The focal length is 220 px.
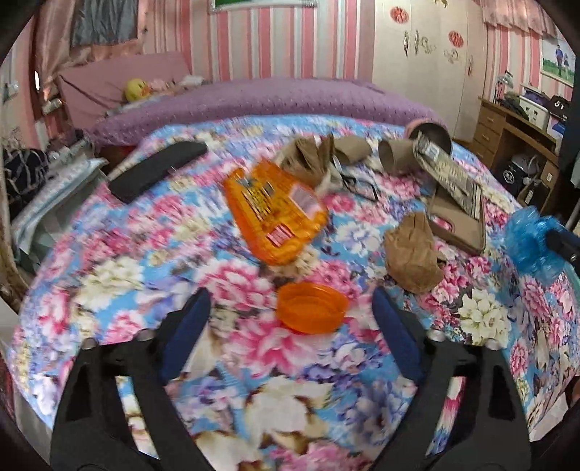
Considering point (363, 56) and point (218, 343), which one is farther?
point (363, 56)

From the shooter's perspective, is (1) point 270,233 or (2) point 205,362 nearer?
(2) point 205,362

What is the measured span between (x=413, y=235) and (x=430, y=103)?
270.3 cm

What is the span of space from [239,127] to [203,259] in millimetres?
311

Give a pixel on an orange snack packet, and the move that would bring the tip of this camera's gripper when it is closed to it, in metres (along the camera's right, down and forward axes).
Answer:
(274, 214), offset (-0.012, -0.047, 0.040)

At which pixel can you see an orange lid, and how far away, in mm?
(312, 306), 115 mm

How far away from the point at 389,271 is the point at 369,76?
8.147 ft

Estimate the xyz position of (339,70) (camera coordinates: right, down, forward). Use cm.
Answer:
(61.9, -199.2, 222.8)

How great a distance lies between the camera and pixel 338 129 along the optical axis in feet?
1.194

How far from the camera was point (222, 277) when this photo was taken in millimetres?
151

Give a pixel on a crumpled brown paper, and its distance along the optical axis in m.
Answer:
(413, 254), 0.127 m

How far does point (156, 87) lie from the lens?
145.9cm

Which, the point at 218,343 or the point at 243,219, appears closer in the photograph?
the point at 218,343

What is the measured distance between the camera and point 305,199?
0.152 meters

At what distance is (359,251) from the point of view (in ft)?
0.554

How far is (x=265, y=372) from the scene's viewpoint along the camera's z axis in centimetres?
10.5

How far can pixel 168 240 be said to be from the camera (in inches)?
7.00

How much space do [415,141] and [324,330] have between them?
10.52 inches

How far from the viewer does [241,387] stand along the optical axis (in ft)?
0.323

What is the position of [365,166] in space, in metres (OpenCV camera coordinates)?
(0.102, -0.087, 0.283)
